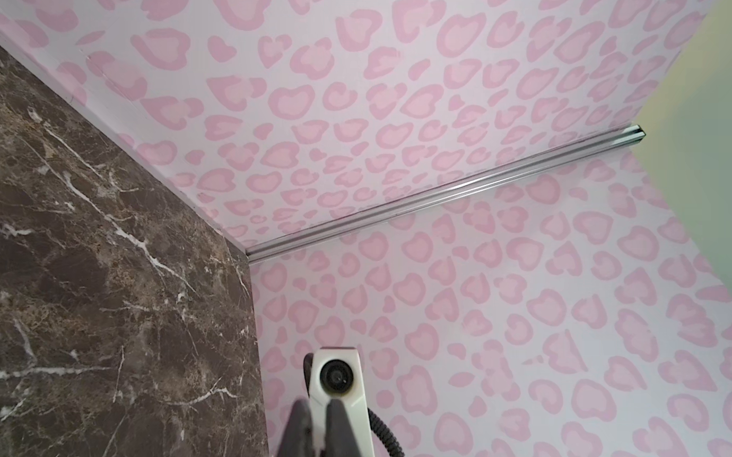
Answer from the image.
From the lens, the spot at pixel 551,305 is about 81.5 cm away.
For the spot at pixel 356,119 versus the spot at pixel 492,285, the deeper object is the spot at pixel 492,285.
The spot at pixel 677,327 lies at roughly 78.6 cm from the camera.
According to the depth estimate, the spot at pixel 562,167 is 91.7 cm from the camera.
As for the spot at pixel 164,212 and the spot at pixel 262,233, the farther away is the spot at pixel 262,233.
